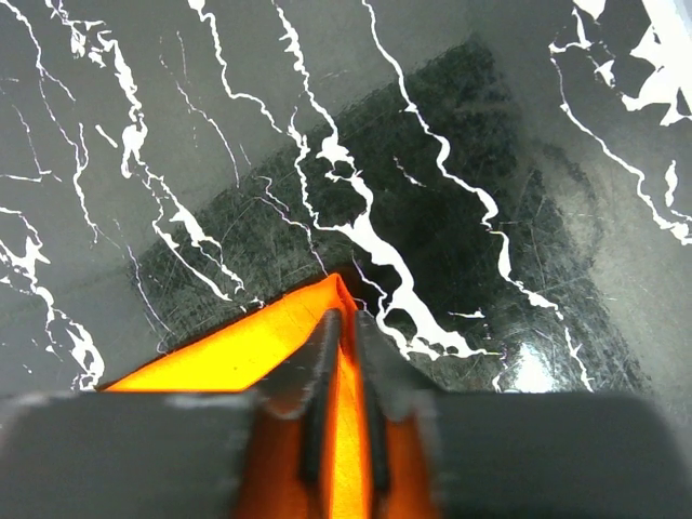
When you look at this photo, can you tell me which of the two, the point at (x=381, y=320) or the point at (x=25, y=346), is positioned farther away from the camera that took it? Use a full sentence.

Measured from the camera, the farther of the point at (x=381, y=320) and the point at (x=25, y=346) is the point at (x=25, y=346).

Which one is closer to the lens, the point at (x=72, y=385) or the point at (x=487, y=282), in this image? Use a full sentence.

From the camera's viewpoint, the closer of the point at (x=72, y=385) and the point at (x=487, y=282) is the point at (x=487, y=282).

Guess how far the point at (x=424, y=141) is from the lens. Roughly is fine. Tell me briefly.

The scene depth at the point at (x=424, y=141) is 13 cm.

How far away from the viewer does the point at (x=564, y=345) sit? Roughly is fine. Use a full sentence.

The z-distance from the camera to the point at (x=564, y=345) is 14 cm.

